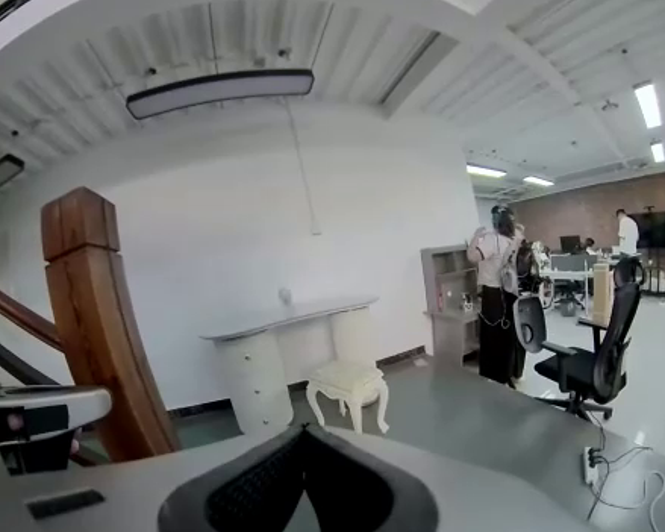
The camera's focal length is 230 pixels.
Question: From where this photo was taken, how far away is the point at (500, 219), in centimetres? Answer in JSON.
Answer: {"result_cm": 163.7}

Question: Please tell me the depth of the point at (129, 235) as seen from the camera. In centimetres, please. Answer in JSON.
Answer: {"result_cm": 141.1}

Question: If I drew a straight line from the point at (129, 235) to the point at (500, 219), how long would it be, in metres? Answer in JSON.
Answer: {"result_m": 2.875}

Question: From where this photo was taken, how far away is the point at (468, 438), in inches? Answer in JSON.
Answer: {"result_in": 35.1}

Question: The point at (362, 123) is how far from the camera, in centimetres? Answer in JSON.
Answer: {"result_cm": 208.0}

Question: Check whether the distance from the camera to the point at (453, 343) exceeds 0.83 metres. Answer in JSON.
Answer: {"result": true}

